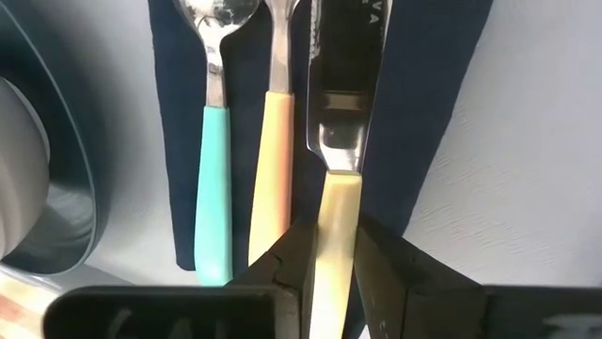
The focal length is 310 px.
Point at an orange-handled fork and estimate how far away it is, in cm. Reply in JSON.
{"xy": [268, 169], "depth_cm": 12.3}
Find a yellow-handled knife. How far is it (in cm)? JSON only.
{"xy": [343, 85], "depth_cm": 9.5}
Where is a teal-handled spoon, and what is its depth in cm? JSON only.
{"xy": [213, 179], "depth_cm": 13.9}
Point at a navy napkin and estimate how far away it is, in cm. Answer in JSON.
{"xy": [428, 104], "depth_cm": 9.7}
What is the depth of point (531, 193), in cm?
10.8
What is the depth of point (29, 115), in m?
0.154
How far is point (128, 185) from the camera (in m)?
0.182
